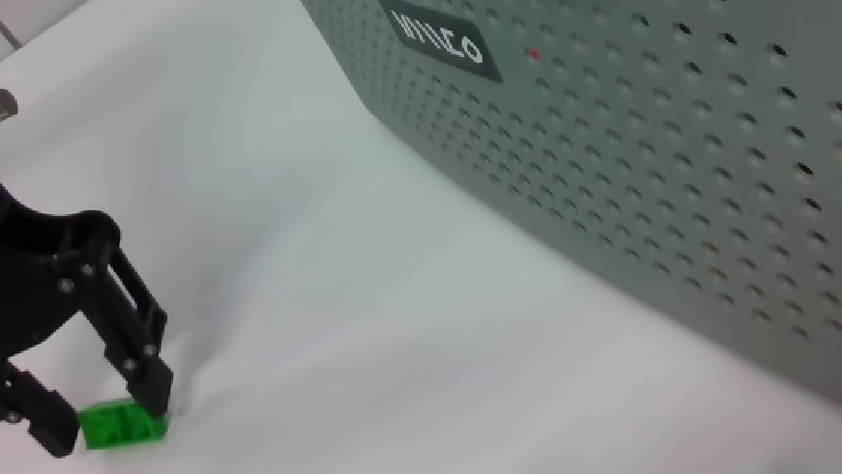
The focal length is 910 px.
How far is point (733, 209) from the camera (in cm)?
20.8
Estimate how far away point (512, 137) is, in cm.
27.7
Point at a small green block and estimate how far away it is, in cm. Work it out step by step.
Position in the image: (123, 423)
Opposite edges: (120, 400), (127, 444)
Apparent size = sqrt((127 - 120)^2 + (444 - 400)^2) = 45 px
Physical size ≈ 1.6 cm
Depth = focal length * physical size / apparent size = 910 * 1.6 / 45 = 32.4 cm
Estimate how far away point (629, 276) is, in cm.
28.0
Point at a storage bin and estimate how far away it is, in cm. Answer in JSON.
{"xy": [661, 98], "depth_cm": 19.9}
